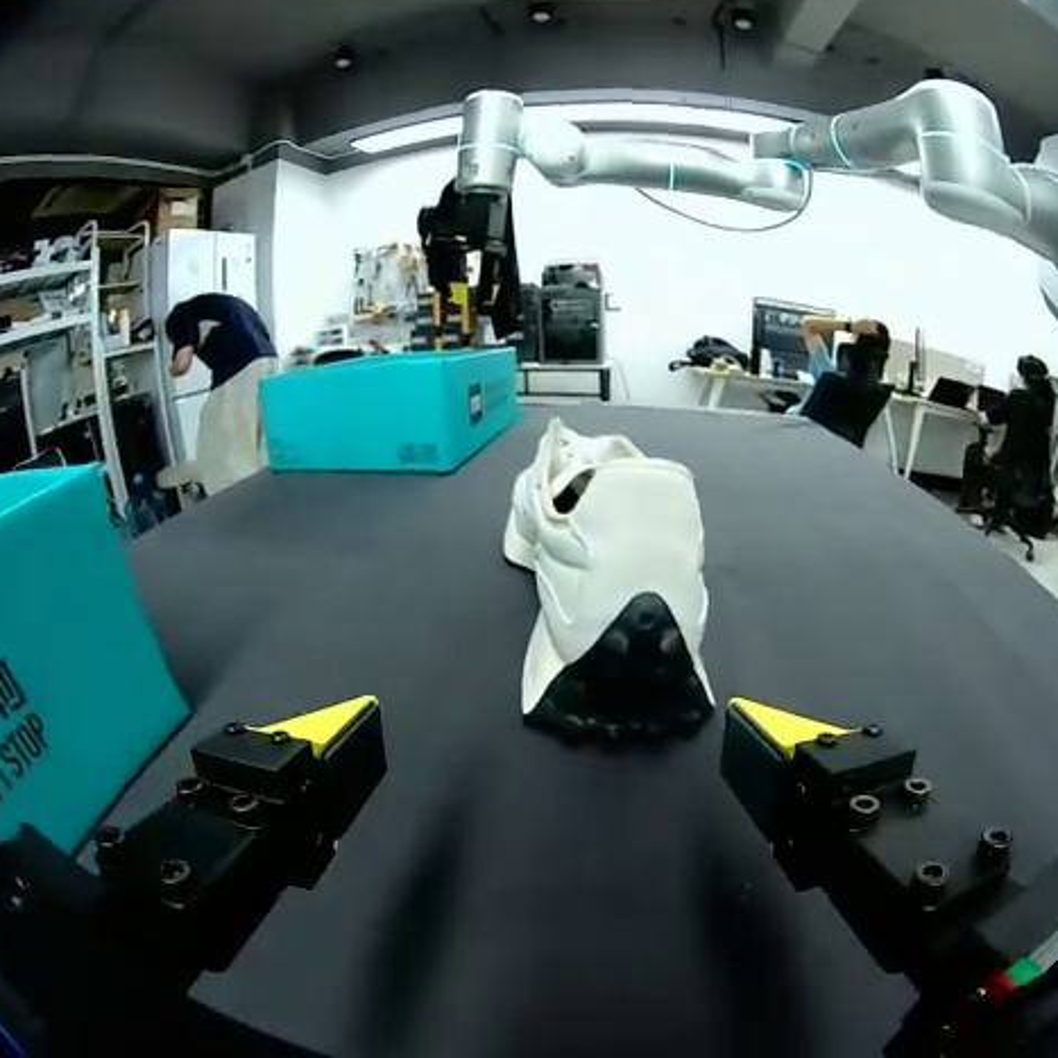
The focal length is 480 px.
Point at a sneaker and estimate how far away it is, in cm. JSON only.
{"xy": [608, 531], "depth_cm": 17.2}
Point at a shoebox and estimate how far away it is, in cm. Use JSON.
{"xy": [406, 411], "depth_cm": 54.9}
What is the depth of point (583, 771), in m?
0.184
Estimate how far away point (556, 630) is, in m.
0.194
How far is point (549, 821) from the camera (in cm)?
16.0
